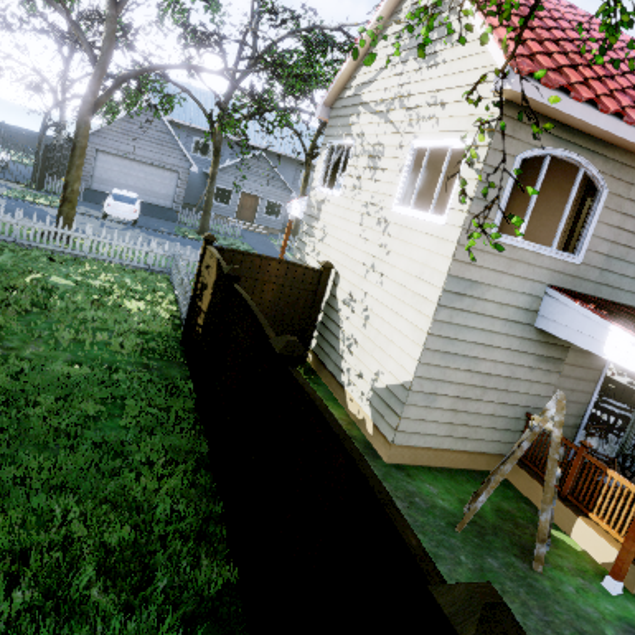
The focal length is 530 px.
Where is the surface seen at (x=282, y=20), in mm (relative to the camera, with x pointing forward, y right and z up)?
(29011, -1878, 16495)

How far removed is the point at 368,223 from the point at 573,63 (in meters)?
4.68

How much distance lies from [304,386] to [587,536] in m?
6.01

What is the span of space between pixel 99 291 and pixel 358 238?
7.17 meters

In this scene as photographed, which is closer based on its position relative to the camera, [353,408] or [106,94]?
[353,408]

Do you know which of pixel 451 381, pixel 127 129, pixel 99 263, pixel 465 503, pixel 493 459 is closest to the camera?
pixel 465 503

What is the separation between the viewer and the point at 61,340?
33.7 feet

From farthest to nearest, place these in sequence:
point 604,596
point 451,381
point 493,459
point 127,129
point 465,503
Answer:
1. point 127,129
2. point 493,459
3. point 451,381
4. point 465,503
5. point 604,596

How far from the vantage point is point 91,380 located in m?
8.85

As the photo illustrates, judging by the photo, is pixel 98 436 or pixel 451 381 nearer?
pixel 98 436

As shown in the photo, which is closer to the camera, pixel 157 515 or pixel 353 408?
pixel 157 515

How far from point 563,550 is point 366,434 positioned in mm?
3617

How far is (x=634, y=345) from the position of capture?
23.9 feet

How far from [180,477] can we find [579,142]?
7.77 m

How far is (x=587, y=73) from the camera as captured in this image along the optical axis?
8.23m

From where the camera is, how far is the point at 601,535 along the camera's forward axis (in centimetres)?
778

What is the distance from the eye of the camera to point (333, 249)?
505 inches

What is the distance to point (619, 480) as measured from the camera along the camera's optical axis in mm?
7755

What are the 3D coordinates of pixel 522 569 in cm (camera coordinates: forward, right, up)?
(707, 275, -337)

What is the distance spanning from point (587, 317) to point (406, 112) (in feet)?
17.5

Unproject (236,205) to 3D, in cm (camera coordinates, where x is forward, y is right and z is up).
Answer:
(4031, -611, 862)

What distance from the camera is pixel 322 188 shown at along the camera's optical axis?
14.4 meters

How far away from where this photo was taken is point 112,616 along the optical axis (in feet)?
15.5
